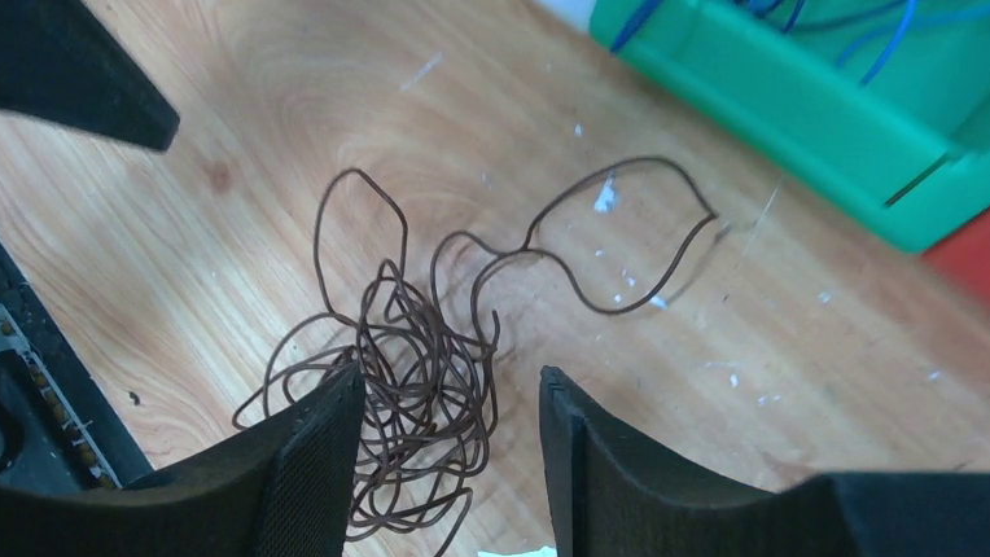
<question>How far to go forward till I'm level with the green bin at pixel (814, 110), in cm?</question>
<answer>5.9</answer>
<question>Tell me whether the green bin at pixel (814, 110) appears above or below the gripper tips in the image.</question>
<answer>above</answer>
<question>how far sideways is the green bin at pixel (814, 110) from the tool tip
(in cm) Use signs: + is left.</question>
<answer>-10.0</answer>
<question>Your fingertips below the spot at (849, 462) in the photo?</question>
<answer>no</answer>
